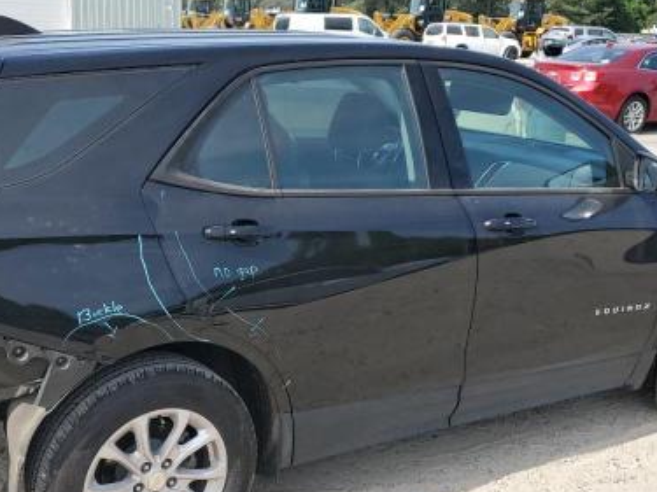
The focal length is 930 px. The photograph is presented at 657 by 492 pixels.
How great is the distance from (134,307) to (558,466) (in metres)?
2.14

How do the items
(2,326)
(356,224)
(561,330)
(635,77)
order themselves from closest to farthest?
(2,326) → (356,224) → (561,330) → (635,77)

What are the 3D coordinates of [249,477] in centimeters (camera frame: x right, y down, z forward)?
(-27, 80, 316)

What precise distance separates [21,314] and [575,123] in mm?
2508

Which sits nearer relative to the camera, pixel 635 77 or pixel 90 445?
pixel 90 445

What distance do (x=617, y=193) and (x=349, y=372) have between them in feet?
5.05

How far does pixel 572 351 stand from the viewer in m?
3.95

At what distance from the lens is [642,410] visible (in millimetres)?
4646

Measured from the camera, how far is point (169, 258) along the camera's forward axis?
9.35 feet

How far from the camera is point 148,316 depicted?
2.79 metres

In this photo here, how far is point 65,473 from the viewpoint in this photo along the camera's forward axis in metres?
2.73

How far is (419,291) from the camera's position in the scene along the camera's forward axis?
3.39m

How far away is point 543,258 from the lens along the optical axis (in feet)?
12.2

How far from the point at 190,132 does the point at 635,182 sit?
6.82ft

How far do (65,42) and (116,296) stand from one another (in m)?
1.01

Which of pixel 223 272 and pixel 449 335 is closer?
pixel 223 272

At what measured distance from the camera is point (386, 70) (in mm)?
3534

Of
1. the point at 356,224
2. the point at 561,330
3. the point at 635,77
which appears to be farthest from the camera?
the point at 635,77

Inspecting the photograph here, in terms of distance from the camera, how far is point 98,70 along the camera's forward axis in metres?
2.91

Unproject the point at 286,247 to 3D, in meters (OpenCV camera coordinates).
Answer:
(-0.14, 0.01, 3.07)

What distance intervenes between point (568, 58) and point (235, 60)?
1433 centimetres

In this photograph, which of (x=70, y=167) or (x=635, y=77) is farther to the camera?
(x=635, y=77)

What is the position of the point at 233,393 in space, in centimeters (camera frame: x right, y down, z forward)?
(-31, 49, 303)
